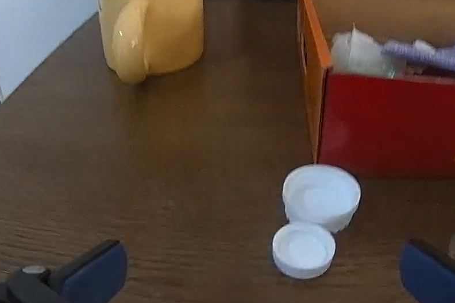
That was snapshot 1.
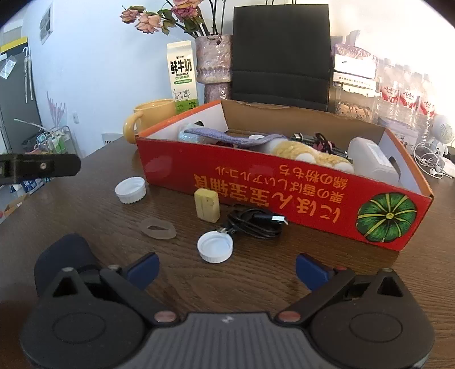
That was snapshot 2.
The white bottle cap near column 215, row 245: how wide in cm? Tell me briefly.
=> Approximately 3.0 cm.
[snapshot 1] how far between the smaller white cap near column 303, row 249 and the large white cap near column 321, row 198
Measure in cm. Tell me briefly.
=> Around 3.3 cm.
